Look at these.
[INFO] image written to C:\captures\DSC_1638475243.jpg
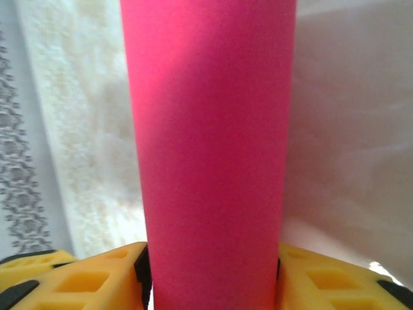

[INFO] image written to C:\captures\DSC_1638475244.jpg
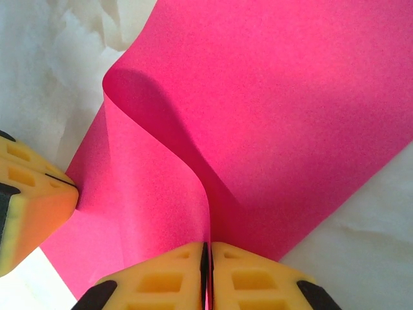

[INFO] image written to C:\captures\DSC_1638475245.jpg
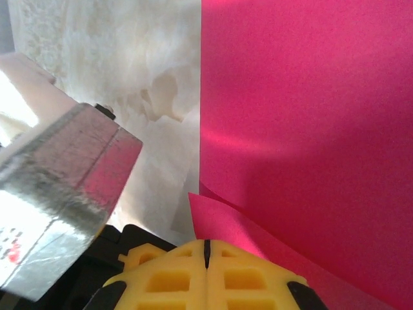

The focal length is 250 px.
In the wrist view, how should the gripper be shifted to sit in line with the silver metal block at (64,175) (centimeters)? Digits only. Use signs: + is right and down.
[-3, -5]
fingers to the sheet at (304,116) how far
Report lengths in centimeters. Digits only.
6
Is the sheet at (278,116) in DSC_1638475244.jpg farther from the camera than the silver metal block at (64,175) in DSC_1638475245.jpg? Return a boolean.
True
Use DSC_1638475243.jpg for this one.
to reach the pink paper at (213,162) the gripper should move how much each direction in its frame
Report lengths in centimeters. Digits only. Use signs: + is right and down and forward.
[0, -4, -1]
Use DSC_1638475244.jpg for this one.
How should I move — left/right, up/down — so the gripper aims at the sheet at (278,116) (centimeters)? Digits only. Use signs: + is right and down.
[2, -5]
